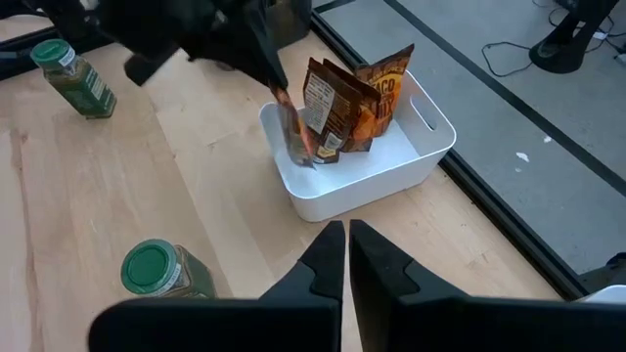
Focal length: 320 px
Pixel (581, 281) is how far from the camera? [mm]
325 mm
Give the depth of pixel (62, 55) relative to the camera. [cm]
39.2 cm
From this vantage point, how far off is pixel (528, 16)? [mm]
1953 mm
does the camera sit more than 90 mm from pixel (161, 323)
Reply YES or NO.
NO
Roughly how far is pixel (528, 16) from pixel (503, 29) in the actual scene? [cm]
23.6 cm
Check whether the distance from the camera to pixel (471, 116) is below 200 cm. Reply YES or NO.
YES
